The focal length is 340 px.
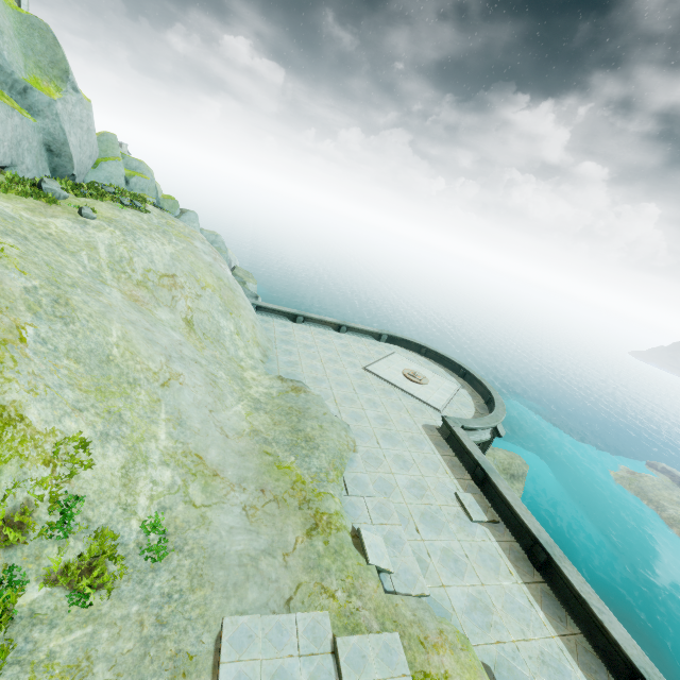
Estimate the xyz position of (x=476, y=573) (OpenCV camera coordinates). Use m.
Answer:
(4.45, 7.61, 11.09)

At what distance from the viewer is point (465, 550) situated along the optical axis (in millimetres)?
11781

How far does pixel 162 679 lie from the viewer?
617cm

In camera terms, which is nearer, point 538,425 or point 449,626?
point 449,626

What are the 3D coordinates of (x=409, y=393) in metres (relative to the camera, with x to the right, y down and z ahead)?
(4.40, 3.40, 21.52)

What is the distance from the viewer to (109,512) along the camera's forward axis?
8.05 m

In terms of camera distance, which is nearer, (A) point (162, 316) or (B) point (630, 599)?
(A) point (162, 316)

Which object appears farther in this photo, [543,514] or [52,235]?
[543,514]

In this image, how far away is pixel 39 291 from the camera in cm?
925

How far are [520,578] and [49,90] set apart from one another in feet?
92.5

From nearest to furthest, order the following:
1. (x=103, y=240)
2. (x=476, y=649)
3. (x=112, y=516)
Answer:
(x=112, y=516) → (x=476, y=649) → (x=103, y=240)

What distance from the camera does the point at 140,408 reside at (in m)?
10.2

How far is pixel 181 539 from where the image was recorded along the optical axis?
27.8 ft

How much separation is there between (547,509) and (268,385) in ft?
119

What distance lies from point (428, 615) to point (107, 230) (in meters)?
18.3

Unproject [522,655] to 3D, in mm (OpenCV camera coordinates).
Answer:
(4928, 8520, 9195)

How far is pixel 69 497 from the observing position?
24.8 feet

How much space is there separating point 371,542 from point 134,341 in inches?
392

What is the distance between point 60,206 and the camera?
14.6m

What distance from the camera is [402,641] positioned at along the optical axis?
8008mm

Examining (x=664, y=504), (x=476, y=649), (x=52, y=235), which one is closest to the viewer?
(x=476, y=649)

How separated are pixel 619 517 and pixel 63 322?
173 ft

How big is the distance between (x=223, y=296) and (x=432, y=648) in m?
17.2
